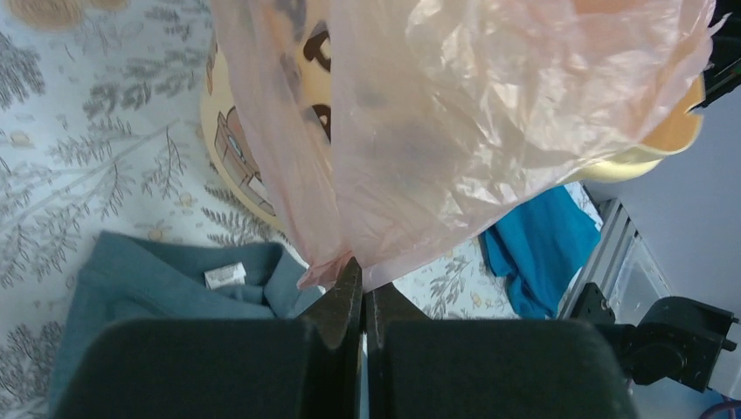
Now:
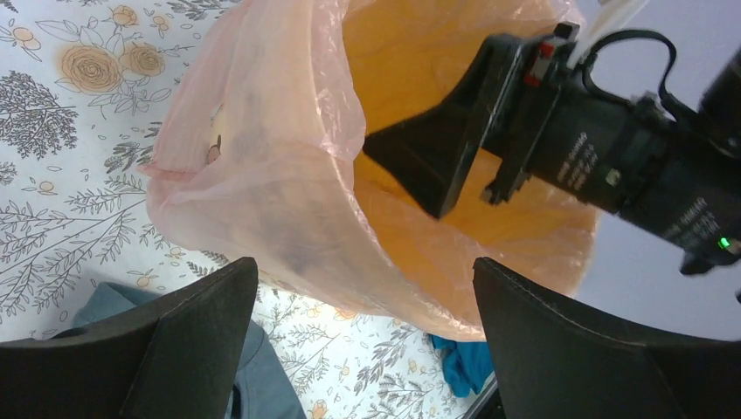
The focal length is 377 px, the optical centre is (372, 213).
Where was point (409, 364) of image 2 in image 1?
[472, 298]
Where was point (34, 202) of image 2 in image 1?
[8, 157]
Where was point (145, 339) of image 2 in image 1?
on the gripper
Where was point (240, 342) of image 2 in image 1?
on the gripper
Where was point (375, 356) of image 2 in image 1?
[433, 293]
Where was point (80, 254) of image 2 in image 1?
[75, 210]
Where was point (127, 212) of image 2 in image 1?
[120, 160]
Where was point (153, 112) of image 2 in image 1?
[127, 48]
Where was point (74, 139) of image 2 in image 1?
[41, 83]
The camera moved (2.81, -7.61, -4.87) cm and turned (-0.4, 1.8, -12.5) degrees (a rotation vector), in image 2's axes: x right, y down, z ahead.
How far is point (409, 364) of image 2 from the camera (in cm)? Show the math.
Same point in image 1: (472, 298)
Lens distortion: small
Without the rotation = (472, 298) rotated by (0.4, -1.8, 12.5) degrees = (439, 313)
Disparity in y = 313 - 364 = -51 px
Pixels from centre = 313 - 213 = 100 px
Depth = (focal length × move down - pixels from centre × move ahead) / disparity = (377 × (-7.61) - 100 × (-4.87)) / (-51) = (-2868.97 - (-487)) / (-51) = -2381.97 / (-51) = 46.7 cm
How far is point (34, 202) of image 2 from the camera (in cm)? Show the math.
Same point in image 1: (8, 157)
Lens distortion: small
Without the rotation = (8, 157) rotated by (0.4, -1.8, 12.5) degrees = (6, 71)
Disparity in y = 71 - 202 = -131 px
Pixels from centre = 71 - 213 = -142 px
Depth = (focal length × move down - pixels from centre × move ahead) / disparity = (377 × (-7.61) - (-142) × (-4.87)) / (-131) = (-2868.97 - 691.54) / (-131) = -3560.51 / (-131) = 27.2 cm
